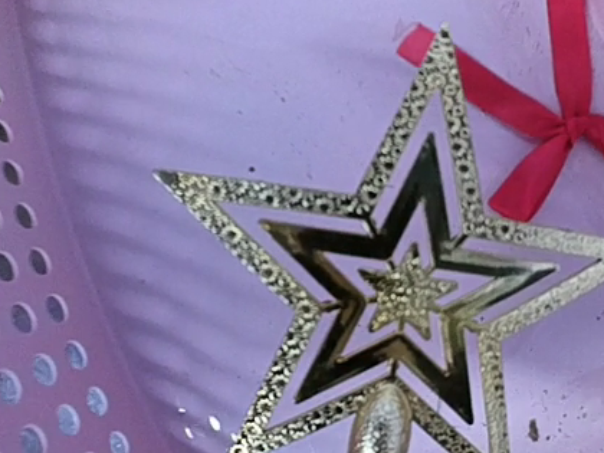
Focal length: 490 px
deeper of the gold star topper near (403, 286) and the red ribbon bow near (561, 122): the red ribbon bow
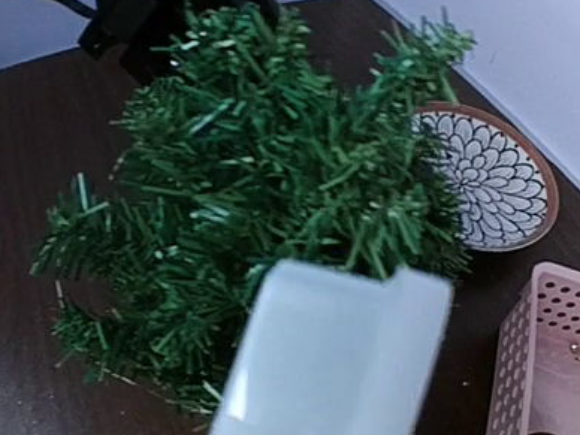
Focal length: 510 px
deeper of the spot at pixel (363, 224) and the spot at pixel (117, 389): the spot at pixel (117, 389)
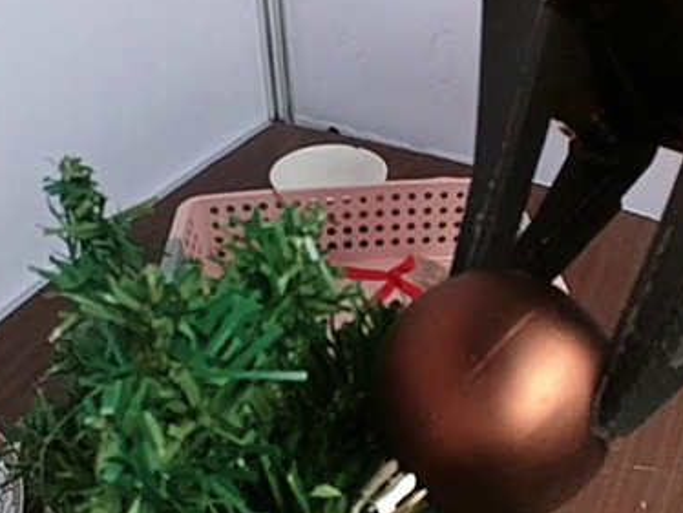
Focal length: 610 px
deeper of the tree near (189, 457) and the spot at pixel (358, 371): the spot at pixel (358, 371)
